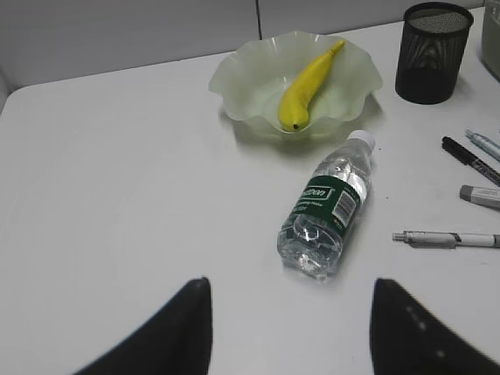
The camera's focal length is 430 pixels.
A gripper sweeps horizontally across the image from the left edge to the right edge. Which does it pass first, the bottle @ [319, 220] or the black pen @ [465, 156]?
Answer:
the bottle
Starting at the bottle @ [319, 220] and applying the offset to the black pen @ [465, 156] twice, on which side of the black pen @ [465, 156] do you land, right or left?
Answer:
right
